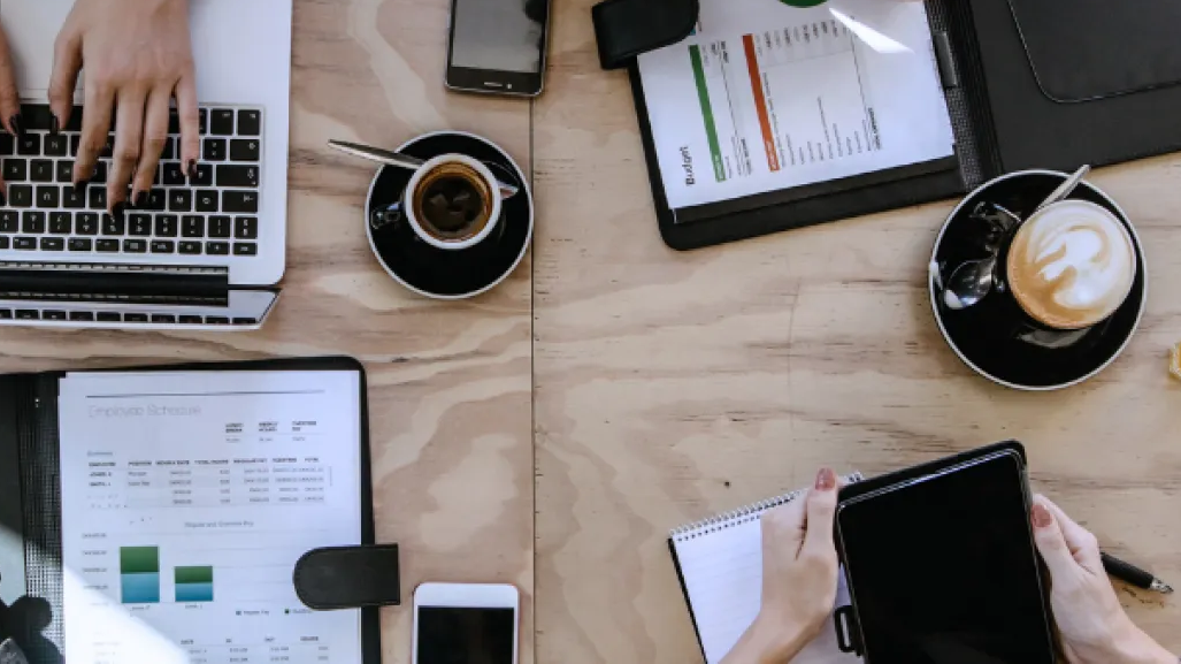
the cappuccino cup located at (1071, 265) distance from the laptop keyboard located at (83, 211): 67 centimetres
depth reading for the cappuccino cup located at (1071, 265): 94 centimetres
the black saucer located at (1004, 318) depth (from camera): 100 centimetres
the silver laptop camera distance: 99 centimetres
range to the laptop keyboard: 99 centimetres
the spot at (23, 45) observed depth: 100 centimetres
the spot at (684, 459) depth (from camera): 102 centimetres
